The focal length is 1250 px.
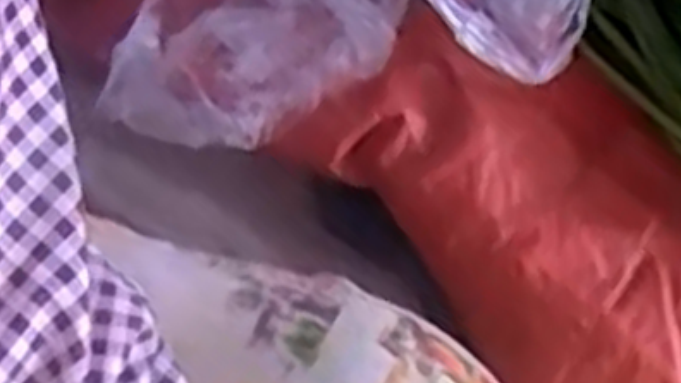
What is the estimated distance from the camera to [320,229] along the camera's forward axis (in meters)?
0.580

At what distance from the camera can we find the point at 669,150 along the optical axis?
51.9 cm

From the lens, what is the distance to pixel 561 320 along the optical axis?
0.495 meters

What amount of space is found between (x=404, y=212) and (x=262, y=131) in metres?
0.069

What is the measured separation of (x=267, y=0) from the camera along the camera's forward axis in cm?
54.5

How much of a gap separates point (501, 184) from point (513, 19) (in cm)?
7.3

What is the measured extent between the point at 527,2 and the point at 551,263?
4.12 inches

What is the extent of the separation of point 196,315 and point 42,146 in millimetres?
101

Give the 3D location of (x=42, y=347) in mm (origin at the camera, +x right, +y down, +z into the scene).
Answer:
(-81, 43, 342)

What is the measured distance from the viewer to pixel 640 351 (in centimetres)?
48.9

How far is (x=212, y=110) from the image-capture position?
518mm

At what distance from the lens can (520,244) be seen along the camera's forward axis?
506mm

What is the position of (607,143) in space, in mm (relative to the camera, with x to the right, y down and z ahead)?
(111, -20, 521)

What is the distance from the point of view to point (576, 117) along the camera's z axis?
1.725ft

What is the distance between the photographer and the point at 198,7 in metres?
0.574

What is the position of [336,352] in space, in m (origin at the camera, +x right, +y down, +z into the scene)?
(-0.002, 0.052, 0.407)

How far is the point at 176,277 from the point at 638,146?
20.3 centimetres
